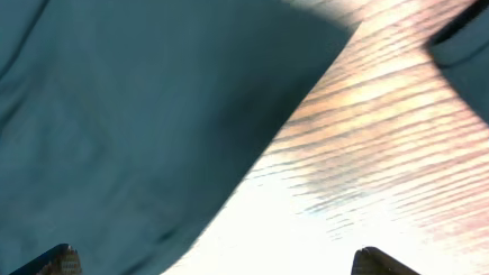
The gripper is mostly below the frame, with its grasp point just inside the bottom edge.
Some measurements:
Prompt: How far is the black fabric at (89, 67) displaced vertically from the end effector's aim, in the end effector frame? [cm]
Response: From the hand camera's perspective, the black fabric at (89, 67) is offset from the gripper centerline by 0.9 centimetres up.

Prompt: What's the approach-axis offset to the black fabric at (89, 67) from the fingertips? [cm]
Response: To be level with the black fabric at (89, 67), the gripper must still advance 16.9 centimetres.

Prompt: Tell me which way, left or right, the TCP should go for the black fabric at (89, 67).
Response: Aligning the TCP with the black fabric at (89, 67) requires a shift to the left.

